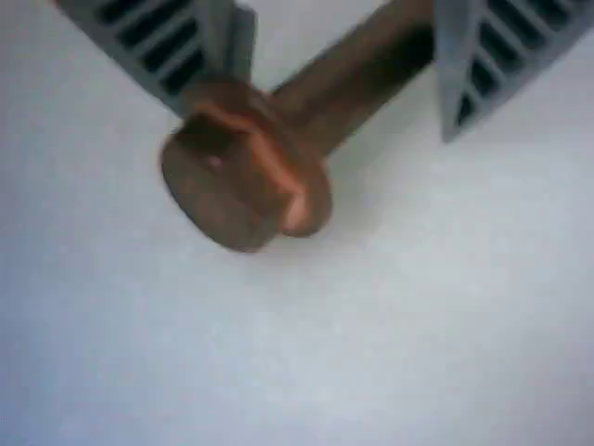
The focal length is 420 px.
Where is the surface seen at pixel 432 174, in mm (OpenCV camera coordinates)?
(42, -15, 130)

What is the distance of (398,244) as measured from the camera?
5.49 inches

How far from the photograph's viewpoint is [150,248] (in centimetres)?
14.1

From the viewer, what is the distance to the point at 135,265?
0.473 ft

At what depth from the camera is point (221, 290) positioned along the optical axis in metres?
0.147

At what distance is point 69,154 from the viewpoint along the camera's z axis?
0.129 meters

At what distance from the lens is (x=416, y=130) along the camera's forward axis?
124 mm

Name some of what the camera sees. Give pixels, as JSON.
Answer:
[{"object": "bolt", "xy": [251, 177]}]

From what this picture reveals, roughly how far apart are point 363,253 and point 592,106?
7.9 cm

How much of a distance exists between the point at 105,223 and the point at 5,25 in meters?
0.062

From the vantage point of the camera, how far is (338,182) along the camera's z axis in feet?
0.429

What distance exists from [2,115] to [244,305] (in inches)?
3.75

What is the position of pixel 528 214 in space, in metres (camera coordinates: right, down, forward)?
(0.074, -0.002, 0.135)

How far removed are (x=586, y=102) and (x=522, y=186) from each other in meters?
0.029

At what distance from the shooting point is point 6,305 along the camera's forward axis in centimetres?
15.2
